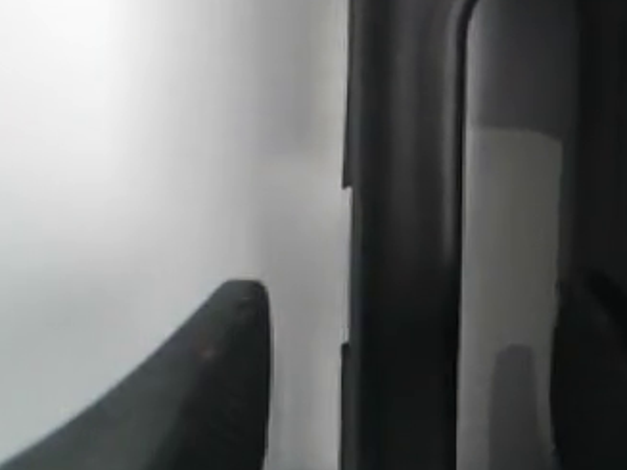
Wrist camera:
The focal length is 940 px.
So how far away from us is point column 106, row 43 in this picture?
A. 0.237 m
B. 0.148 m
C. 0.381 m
B.
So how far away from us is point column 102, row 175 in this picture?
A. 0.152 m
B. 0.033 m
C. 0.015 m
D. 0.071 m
A.
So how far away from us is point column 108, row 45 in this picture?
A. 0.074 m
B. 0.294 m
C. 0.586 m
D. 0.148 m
D.
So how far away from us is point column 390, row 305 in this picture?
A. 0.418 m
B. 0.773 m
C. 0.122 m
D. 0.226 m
C.
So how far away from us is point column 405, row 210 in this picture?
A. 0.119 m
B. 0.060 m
A.
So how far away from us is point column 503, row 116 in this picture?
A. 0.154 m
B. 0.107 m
A.
